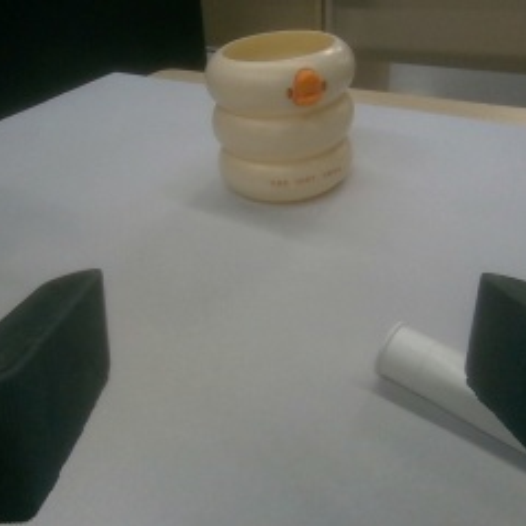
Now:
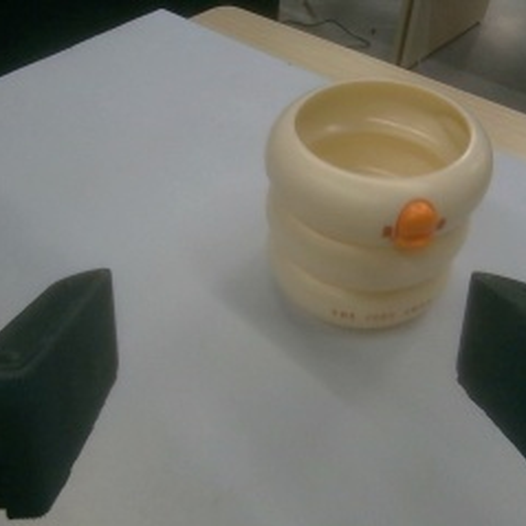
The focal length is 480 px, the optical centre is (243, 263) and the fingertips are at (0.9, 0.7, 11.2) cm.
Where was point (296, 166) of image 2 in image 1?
[227, 72]
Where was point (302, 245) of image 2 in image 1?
[241, 135]
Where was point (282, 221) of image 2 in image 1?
[225, 124]
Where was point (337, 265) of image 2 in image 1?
[266, 141]
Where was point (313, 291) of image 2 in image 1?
[255, 174]
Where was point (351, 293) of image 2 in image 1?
[280, 165]
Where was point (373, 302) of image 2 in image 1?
[298, 167]
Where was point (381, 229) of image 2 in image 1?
[286, 92]
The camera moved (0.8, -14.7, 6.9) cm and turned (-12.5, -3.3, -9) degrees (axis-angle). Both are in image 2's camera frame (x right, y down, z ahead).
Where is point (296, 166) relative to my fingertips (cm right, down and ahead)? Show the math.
Same point in image 1: (227, 72)
Lens distortion: small
Without the rotation = (227, 72) rotated by (12.5, 3.3, 9) degrees = (297, -61)
Parallax in y = -61 − 166 = -227 px
Pixels from centre = -61 − 263 = -324 px
Depth = (focal length × move down − pixels from centre × move ahead) / parallax = (480 × (-14.7) − (-324) × 6.9) / (-227) = (-7056 − (-2235.6)) / (-227) = -4820.4 / (-227) = 21.2 cm
Right of the camera = (x − centre x) × depth / focal length = (296 − 243) × 21.2 / 480 = 2.3 cm
Down from the camera = (y − centre y) × depth / focal length = (166 − 263) × 21.2 / 480 = -4.3 cm
Offset = (right, down, depth) − fingertips = (2.3, -4.3, 21.2) − (0.9, 0.7, 11.2) = (1.4, -5.0, 10.0) cm
Between the fingers? no
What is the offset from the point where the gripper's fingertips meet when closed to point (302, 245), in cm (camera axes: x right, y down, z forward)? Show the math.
Same point in image 1: (241, 135)
Lens distortion: small
Without the rotation = (241, 135) rotated by (12.5, 3.3, 9) degrees = (300, 17)
Parallax in y = 17 − 245 = -228 px
Pixels from centre = 17 − 263 = -246 px
Depth = (focal length × move down − pixels from centre × move ahead) / parallax = (480 × (-14.7) − (-246) × 6.9) / (-228) = (-7056 − (-1697.4)) / (-228) = -5358.6 / (-228) = 23.5 cm
Right of the camera = (x − centre x) × depth / focal length = (302 − 243) × 23.5 / 480 = 2.9 cm
Down from the camera = (y − centre y) × depth / focal length = (245 − 263) × 23.5 / 480 = -0.9 cm
Offset = (right, down, depth) − fingertips = (2.9, -0.9, 23.5) − (0.9, 0.7, 11.2) = (2.0, -1.6, 12.3) cm
Between the fingers? no
